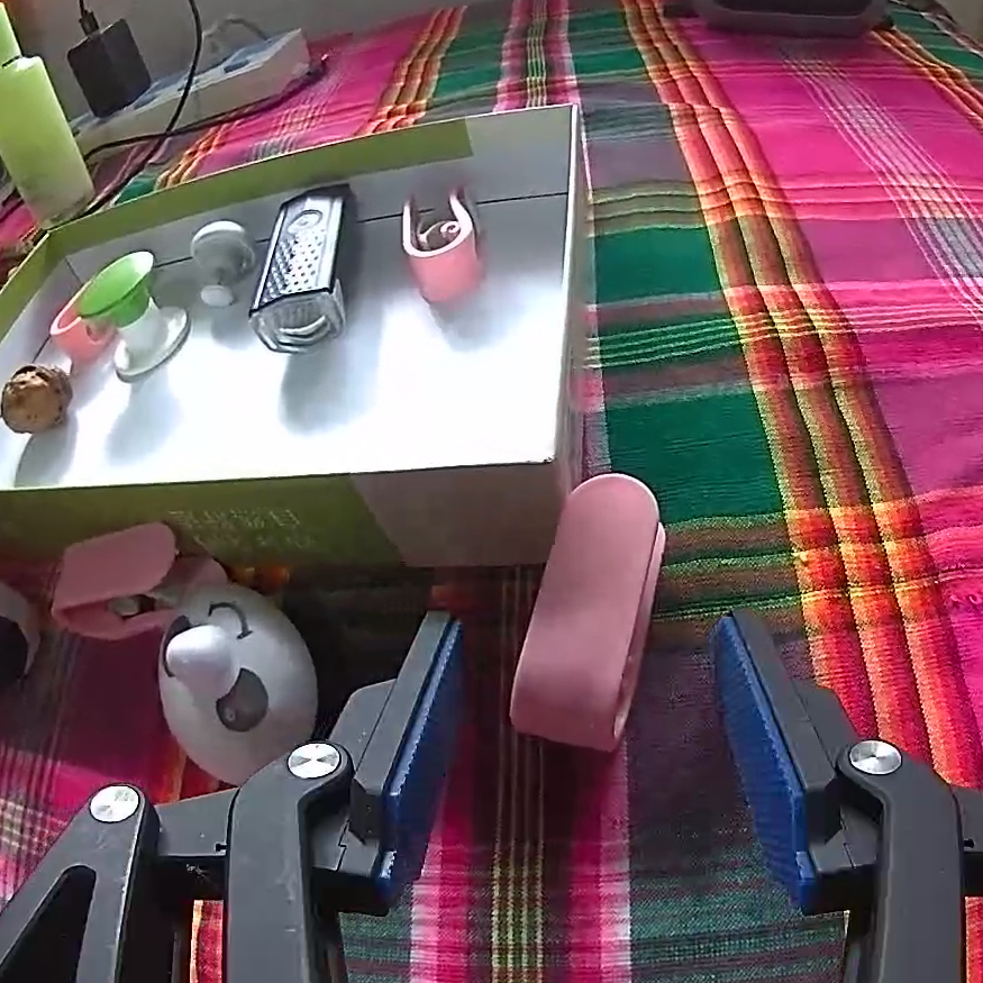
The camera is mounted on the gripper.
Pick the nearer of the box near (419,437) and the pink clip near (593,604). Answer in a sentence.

Comparing how far the box near (419,437) and the pink clip near (593,604) are from the camera, the nearer is the pink clip.

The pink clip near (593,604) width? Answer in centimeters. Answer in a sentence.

The true width of the pink clip near (593,604) is 1.9cm.

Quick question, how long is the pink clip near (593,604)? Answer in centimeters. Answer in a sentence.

The overall length of the pink clip near (593,604) works out to 4.8cm.

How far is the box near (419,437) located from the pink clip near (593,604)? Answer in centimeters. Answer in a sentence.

distance from the box near (419,437) to the pink clip near (593,604) is roughly 7.7cm

